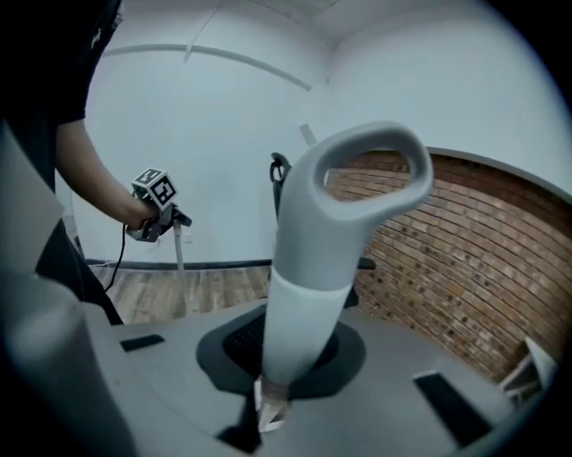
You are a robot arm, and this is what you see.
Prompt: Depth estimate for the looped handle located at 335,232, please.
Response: 4.9 cm.

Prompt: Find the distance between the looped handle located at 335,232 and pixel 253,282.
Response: 145.3 cm.

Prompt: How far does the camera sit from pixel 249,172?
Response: 115.2 cm.

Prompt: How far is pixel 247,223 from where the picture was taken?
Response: 133.1 cm.

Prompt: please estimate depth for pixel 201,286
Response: 114.5 cm.

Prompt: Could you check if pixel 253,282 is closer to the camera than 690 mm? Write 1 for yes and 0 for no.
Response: 0

